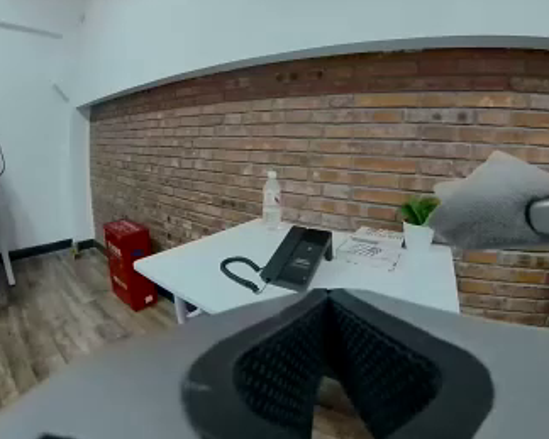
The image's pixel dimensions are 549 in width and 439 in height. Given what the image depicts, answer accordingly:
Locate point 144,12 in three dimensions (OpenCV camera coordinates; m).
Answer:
(-0.901, -1.259, 1.266)

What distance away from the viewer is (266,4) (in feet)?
2.621

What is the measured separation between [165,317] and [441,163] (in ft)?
5.918

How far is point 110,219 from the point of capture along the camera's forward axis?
2.239 meters

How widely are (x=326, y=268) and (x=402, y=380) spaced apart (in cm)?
64.8

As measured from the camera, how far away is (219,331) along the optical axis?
8.5 cm

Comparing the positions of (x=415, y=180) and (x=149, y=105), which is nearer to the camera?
(x=415, y=180)

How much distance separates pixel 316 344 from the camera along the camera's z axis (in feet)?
0.345

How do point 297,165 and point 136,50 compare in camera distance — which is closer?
point 297,165

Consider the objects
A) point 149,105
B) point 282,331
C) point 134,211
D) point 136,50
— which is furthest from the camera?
point 134,211

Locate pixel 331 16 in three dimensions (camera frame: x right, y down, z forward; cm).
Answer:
(17.1, -68.3, 67.8)

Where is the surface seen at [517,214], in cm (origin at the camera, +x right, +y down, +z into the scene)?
(18.6, 0.5, 14.7)

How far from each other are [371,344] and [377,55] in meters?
0.978

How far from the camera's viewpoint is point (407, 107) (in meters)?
0.743

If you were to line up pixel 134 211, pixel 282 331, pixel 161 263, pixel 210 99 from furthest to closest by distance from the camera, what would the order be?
1. pixel 134 211
2. pixel 210 99
3. pixel 161 263
4. pixel 282 331

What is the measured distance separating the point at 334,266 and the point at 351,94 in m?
0.625

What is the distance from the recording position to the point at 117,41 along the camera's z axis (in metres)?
1.495

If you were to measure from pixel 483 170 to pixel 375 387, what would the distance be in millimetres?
185

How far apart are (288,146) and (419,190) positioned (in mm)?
553

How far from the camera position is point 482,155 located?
64.4 centimetres

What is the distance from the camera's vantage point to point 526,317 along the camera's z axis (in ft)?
2.166

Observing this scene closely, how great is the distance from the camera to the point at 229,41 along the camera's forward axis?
0.935 meters

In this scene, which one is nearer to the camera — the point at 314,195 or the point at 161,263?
the point at 161,263
